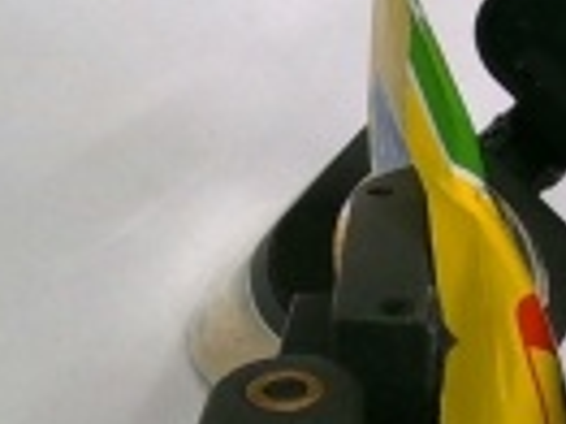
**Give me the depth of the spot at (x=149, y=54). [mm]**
Around 313 millimetres.

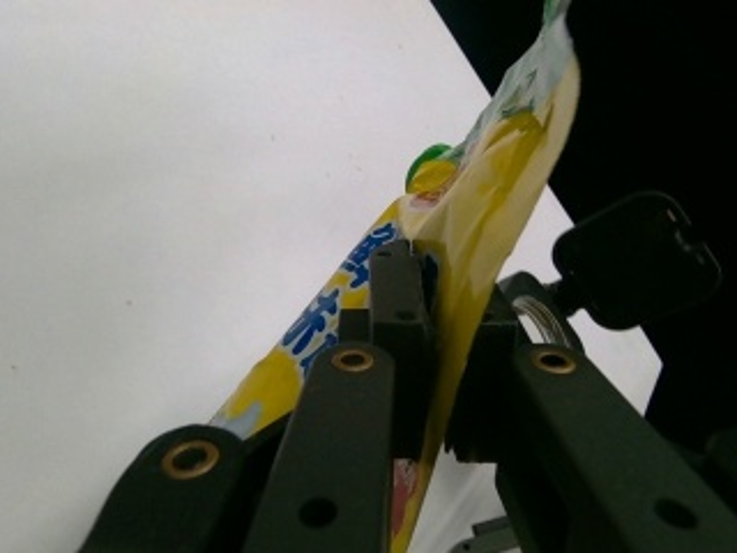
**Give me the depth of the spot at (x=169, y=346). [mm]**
Around 236 millimetres.

